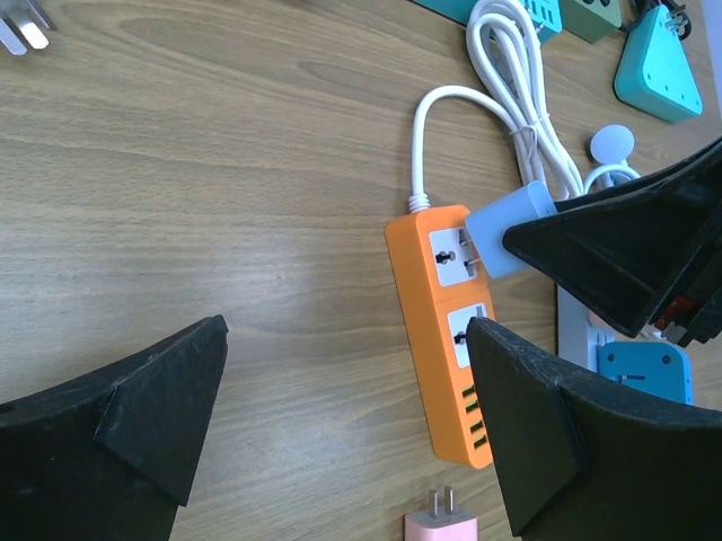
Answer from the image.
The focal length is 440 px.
In a left-right flipped copy of this image, is the gripper to the right or left of the orange power strip?
Options: left | right
right
Camera's-eye view: which sideways move, right or left, would risk hitting the orange power strip?
Options: right | left
right
